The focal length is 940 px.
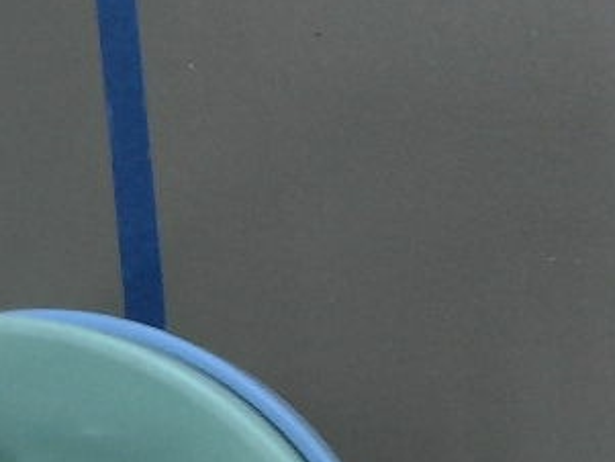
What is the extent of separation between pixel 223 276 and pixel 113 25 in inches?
2.62

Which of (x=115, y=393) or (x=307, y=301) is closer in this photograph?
(x=115, y=393)

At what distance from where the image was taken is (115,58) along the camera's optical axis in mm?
227

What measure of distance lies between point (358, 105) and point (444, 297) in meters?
0.05

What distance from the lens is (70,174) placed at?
0.23 metres

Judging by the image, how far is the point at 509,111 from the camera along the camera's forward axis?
0.715ft

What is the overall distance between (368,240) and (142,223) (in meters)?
0.05

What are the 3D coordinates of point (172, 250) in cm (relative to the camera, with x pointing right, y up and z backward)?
(-3.2, -0.5, -22.5)

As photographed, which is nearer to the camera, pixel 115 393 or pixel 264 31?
pixel 115 393

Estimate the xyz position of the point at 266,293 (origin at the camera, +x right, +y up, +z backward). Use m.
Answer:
(-0.010, -0.015, -0.223)

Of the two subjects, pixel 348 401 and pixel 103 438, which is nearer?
pixel 103 438

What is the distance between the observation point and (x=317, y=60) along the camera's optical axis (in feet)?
0.73

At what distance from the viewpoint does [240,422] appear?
0.600ft

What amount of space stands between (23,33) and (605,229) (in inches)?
5.75

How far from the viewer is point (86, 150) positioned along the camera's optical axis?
0.23 m

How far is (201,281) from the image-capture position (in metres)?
0.22

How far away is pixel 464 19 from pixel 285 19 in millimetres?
42

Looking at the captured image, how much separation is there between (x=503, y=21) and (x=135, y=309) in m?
0.11

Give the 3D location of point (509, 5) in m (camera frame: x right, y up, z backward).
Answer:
(0.047, 0.053, -0.219)

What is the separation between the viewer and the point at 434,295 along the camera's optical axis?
0.22 meters

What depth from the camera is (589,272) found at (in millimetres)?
215
